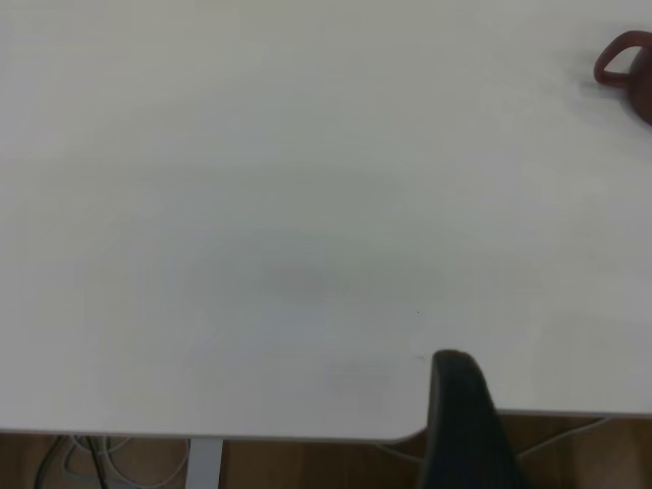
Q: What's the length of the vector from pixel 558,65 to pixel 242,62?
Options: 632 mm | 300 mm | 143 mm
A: 300 mm
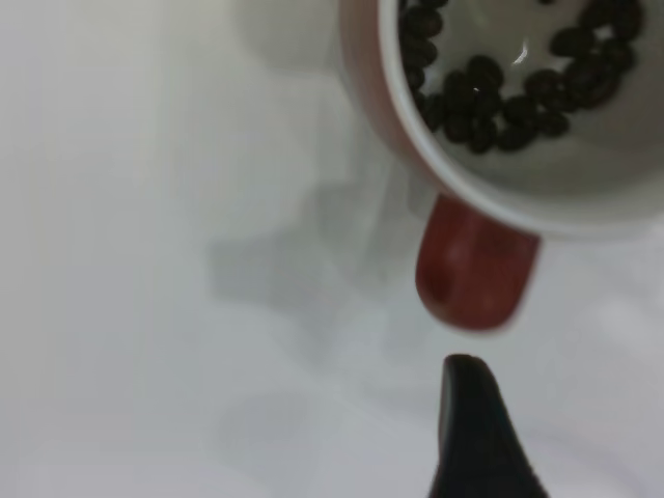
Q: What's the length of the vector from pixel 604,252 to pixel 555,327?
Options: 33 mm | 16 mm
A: 33 mm
